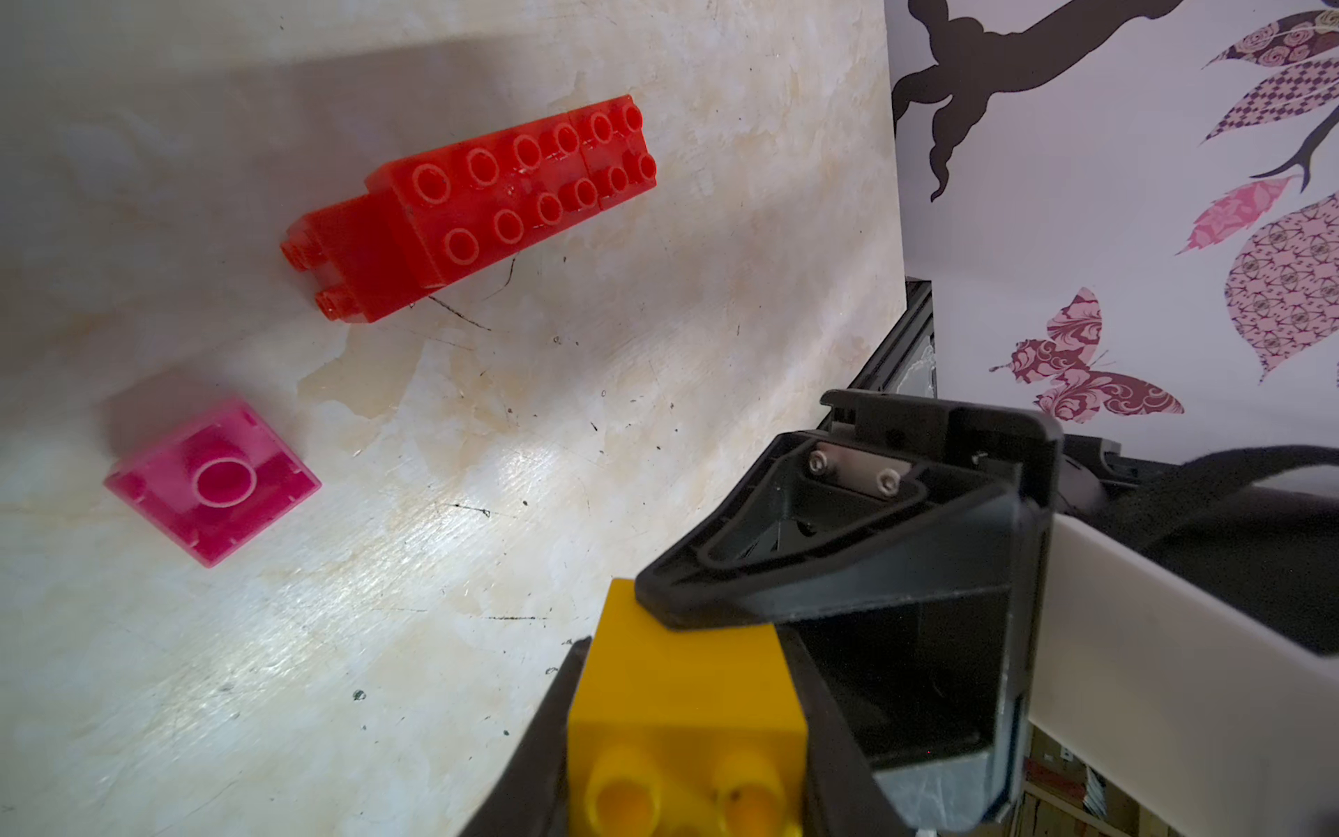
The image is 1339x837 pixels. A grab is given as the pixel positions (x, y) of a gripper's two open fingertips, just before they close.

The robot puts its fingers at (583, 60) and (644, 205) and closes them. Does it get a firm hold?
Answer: No

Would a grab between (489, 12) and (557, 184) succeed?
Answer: No

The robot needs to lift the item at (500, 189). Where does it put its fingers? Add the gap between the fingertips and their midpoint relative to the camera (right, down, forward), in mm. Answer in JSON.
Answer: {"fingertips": [[448, 113], [525, 278]], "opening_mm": 54, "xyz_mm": [-66, -66, 167]}

